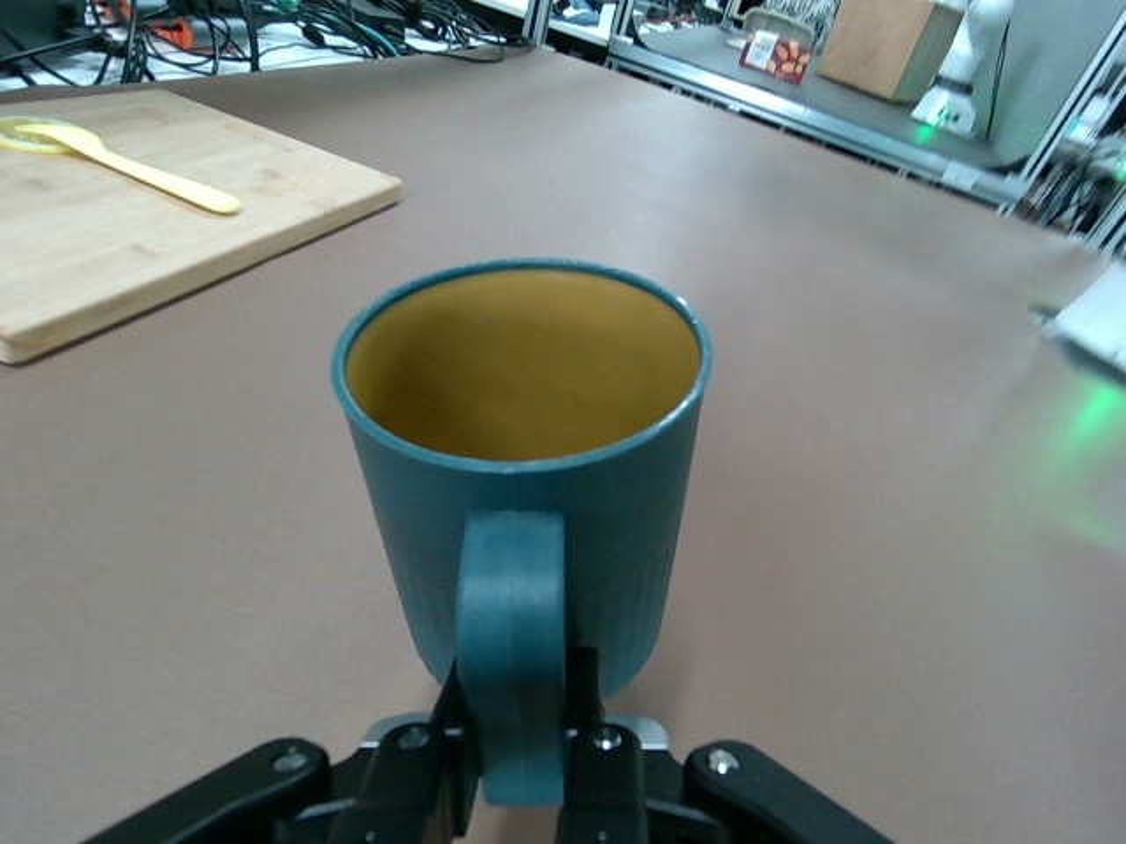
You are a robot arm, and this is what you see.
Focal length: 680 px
### If the two objects were actually the same size, which would look smaller in the image, the small teal ribbed mug at (521, 394) or the handle at (511, 579)?
The small teal ribbed mug

### For the handle at (511, 579) and the small teal ribbed mug at (521, 394) to be equally far from the camera by moving only the small teal ribbed mug at (521, 394), should the small teal ribbed mug at (521, 394) go away from the camera or toward the camera?
Toward the camera

